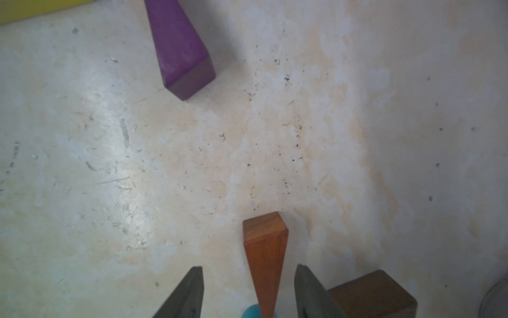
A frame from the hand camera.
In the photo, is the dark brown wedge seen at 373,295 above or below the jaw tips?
The dark brown wedge seen at 373,295 appears below the jaw tips in the photo.
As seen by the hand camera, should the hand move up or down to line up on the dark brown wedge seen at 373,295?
Down, in its own frame.
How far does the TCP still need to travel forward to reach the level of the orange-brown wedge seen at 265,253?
1 centimetre from the fingertips.
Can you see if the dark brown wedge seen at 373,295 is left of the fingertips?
No
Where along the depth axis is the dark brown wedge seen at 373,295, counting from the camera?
13 centimetres or so.
